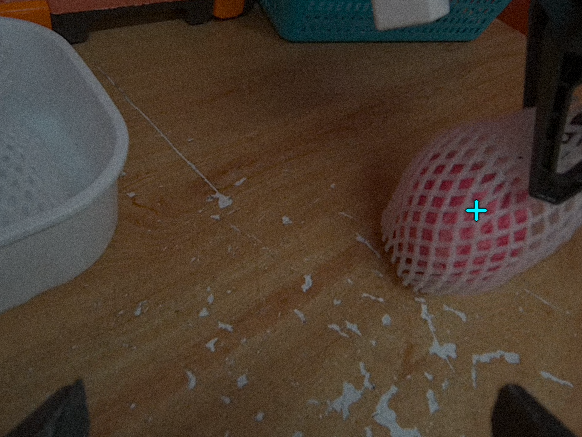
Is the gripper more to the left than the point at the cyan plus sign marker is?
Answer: Yep.
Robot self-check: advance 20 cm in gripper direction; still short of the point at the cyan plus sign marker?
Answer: Nope.
